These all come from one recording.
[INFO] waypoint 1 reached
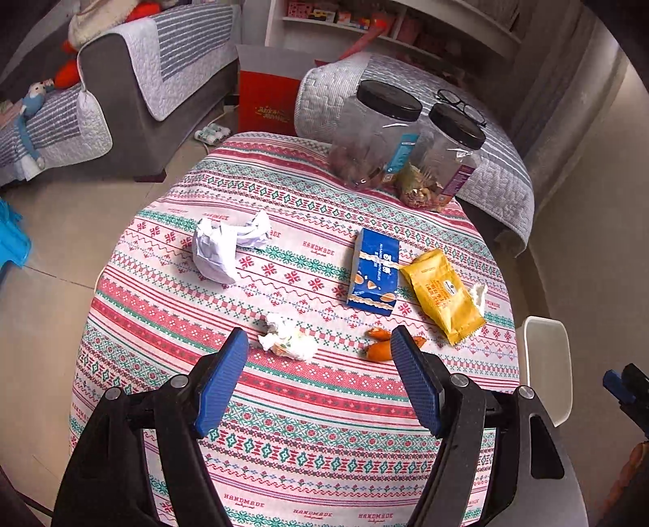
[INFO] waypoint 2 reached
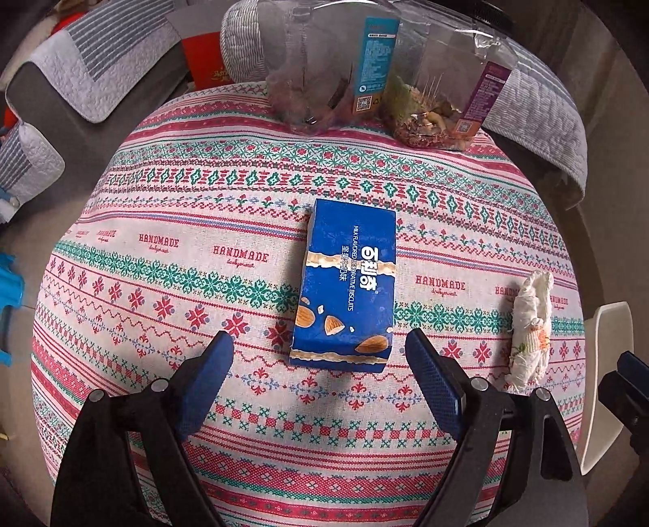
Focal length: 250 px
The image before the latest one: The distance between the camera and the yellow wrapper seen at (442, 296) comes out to 28.5 cm.
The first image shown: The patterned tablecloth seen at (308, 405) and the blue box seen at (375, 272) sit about 16.6 cm from each other.
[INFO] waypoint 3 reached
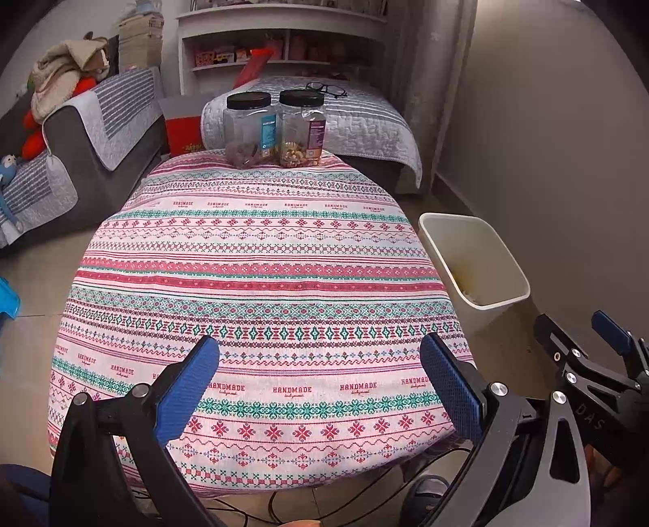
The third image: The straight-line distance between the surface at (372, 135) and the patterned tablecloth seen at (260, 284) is 47.2 cm.
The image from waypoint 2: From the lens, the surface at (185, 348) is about 14.0 cm away.
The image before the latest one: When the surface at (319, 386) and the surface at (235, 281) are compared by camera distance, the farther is the surface at (235, 281).
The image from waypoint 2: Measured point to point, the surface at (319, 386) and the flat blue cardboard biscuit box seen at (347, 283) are 6.3 cm apart.
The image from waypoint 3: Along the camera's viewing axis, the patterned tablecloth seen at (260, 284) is 31.9 cm out.
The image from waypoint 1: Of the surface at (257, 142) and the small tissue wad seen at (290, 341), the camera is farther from the surface at (257, 142).
